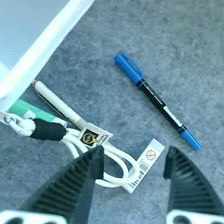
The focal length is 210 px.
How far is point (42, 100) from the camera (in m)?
0.243
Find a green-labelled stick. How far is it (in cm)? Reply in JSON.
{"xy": [26, 108], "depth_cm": 22.4}
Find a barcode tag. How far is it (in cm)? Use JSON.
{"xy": [145, 161], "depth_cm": 21.9}
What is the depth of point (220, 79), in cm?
25.5
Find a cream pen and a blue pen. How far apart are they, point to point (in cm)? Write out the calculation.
Cream pen: pixel (57, 103), depth ≈ 23.4 cm
Blue pen: pixel (157, 100), depth ≈ 23.8 cm
Offset across the image ≈ 11.2 cm
Depth offset = 23.8 - 23.4 = 0.4 cm
Distance = √(offset across the image² + depth offset²) = √(11.2² + 0.4²) = 11.2 cm
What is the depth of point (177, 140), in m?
0.241
